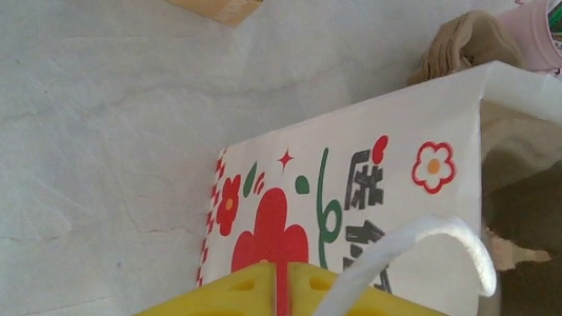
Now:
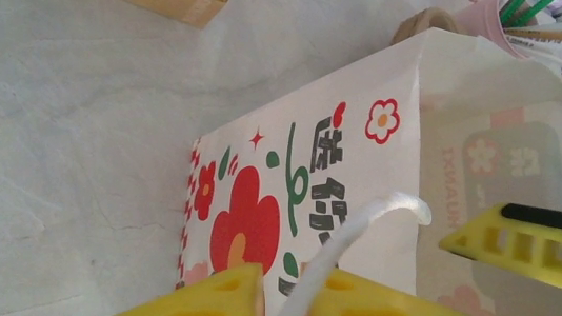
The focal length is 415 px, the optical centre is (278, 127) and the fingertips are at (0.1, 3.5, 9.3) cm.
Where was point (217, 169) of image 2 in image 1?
[242, 184]
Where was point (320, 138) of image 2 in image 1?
[357, 172]
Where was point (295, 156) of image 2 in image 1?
[327, 186]
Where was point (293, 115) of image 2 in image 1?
[326, 139]
